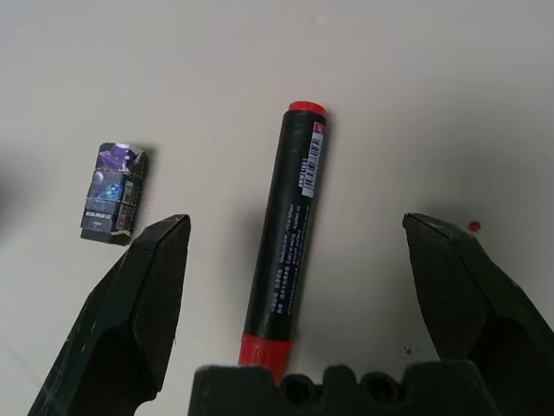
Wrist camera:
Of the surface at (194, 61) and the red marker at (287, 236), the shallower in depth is the red marker at (287, 236).
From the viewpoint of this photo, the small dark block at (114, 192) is 15.6 cm away.
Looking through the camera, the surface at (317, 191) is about 15.2 cm away.
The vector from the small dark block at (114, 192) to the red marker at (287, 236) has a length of 7.7 cm.
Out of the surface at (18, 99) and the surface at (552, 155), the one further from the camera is the surface at (18, 99).
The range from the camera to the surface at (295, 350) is 14.6 cm.
